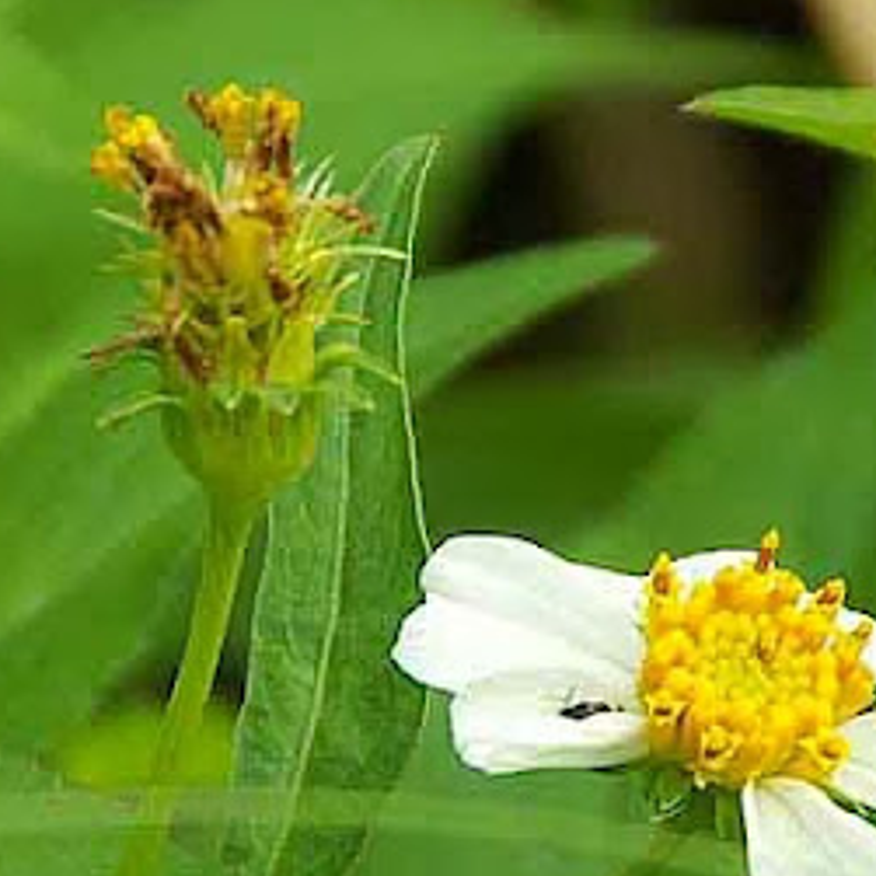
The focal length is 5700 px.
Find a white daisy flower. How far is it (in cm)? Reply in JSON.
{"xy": [731, 717], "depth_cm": 23.1}
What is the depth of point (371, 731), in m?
0.24
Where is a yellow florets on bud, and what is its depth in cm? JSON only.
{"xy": [235, 284], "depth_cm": 22.7}
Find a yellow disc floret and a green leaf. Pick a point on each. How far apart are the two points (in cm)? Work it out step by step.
Yellow disc floret: at (752, 671), depth ≈ 23.3 cm
Green leaf: at (336, 595), depth ≈ 24.2 cm
Difference in the image plane ≈ 1.7 cm
Depth difference = 24.2 - 23.3 = 0.9 cm
Distance = sqrt(difference in the image plane^2 + depth difference^2) = sqrt(1.7^2 + 0.9^2) = 1.9 cm
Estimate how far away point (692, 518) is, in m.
0.30
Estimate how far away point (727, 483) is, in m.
0.30
